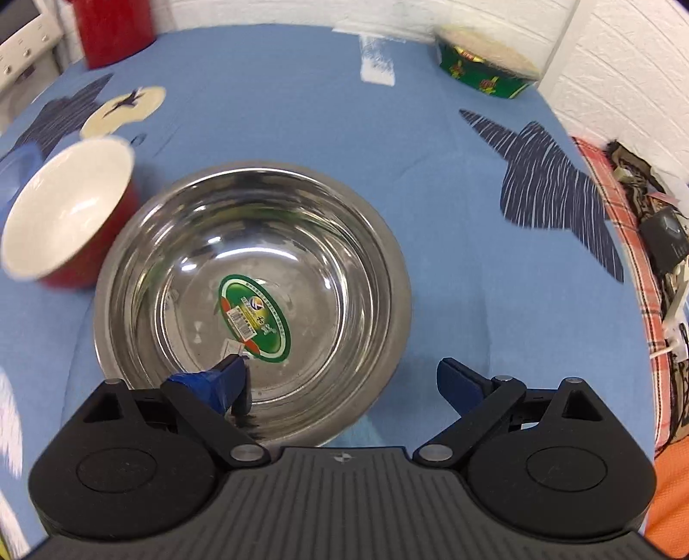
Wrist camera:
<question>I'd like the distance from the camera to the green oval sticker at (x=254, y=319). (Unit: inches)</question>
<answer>5.7in.</answer>
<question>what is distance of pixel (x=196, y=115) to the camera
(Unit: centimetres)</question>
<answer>24.8cm.</answer>
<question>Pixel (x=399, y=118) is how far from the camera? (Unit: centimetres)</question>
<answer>27.2cm.</answer>
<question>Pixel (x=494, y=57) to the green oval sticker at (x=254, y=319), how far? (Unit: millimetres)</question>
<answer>413mm.</answer>
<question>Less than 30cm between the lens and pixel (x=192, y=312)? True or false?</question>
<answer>True.</answer>
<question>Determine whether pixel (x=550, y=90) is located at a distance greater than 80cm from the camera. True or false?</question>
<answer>False.</answer>
